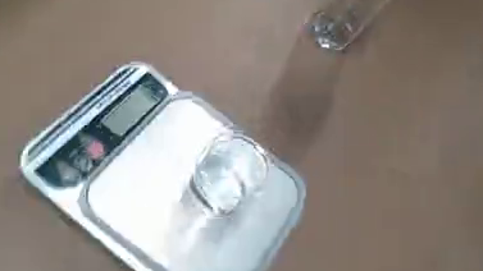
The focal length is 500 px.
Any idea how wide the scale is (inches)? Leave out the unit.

8.0

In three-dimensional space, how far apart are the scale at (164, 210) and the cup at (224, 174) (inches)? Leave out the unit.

2.4

